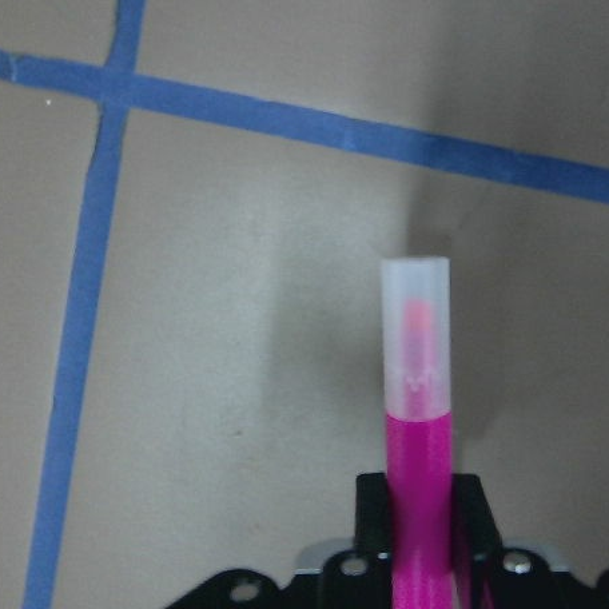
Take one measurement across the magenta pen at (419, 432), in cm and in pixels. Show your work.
Actual size ≈ 1.5 cm
Endpoints: (386, 434), (450, 432)
Size in the image = √((450 - 386)² + (434 - 432)²) = 64 px
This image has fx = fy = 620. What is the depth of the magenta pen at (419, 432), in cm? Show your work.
Distance = focal length · actual size / size in the image = 620 · 1.5 / 64 = 14.5 cm
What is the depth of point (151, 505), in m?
0.204
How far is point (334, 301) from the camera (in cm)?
19.1
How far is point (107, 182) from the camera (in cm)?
18.9
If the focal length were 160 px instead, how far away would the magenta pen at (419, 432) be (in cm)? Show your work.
Distance = focal length · actual size / size in the image = 160 · 1.5 / 64 = 3.8 cm
